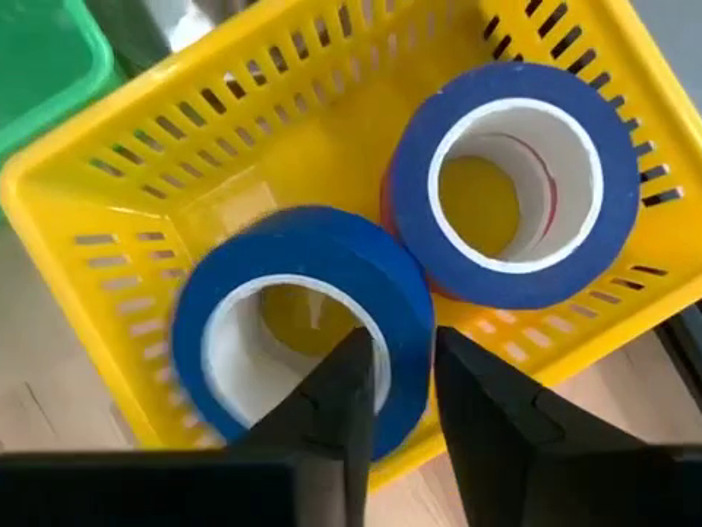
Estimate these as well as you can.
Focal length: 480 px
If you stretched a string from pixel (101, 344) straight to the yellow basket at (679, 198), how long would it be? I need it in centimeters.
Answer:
14.4 cm.
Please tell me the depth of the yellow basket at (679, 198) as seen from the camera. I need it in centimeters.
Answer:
11.2 cm.
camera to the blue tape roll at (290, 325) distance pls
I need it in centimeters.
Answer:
16.2 cm.
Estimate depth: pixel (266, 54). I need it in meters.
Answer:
0.123 m.
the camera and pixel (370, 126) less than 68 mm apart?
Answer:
Nope.
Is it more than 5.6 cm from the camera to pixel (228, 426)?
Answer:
Yep.
